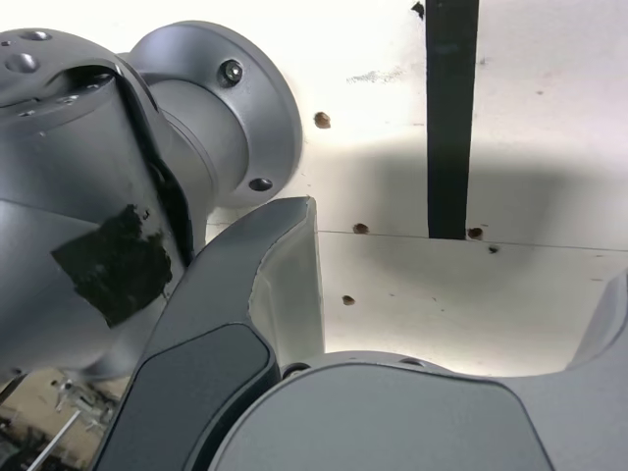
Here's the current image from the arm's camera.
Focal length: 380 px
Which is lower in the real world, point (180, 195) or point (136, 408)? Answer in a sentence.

It's point (180, 195).

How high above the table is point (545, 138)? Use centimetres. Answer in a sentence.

Its height is 0.0 cm.

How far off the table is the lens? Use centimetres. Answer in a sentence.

It's 18.2 cm up.

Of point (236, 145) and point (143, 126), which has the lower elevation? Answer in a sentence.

Point (236, 145) is lower.

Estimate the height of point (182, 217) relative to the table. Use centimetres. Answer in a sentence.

It's 8.5 cm up.

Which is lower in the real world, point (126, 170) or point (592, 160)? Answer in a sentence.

Point (592, 160) is lower.

